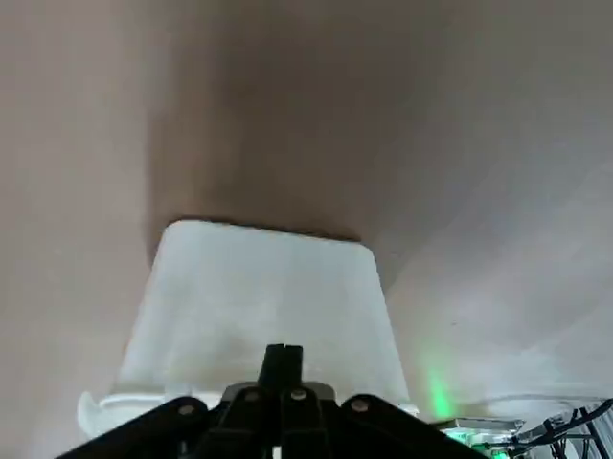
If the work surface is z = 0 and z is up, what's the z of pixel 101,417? approx. 106 millimeters
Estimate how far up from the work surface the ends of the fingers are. approx. 89 millimeters
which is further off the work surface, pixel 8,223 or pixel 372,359 pixel 372,359
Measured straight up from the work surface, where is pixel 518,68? approx. 0 millimeters
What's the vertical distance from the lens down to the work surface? approx. 144 millimeters
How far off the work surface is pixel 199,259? approx. 31 millimeters
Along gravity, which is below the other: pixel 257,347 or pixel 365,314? pixel 365,314
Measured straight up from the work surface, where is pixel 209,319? approx. 65 millimeters
